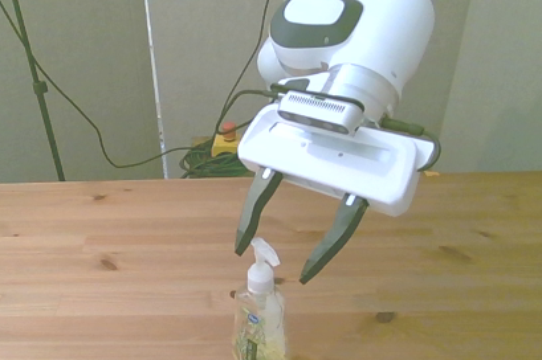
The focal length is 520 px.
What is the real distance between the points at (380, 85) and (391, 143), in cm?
6.6
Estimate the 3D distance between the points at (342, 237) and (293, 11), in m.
0.262
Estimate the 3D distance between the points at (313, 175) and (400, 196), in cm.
9.2
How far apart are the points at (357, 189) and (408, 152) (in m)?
0.060
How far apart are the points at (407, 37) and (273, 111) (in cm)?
15.8
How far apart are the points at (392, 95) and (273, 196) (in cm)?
16.3
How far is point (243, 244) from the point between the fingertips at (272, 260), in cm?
3.9
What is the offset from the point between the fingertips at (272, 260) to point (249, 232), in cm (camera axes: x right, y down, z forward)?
-2.2, -2.8, 2.3
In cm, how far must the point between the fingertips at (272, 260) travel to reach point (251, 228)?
4.5
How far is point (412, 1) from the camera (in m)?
0.550
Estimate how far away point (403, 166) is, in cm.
49.9
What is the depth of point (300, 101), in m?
0.573
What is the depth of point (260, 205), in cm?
56.6
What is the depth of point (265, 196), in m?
0.569
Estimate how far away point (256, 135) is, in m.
0.595
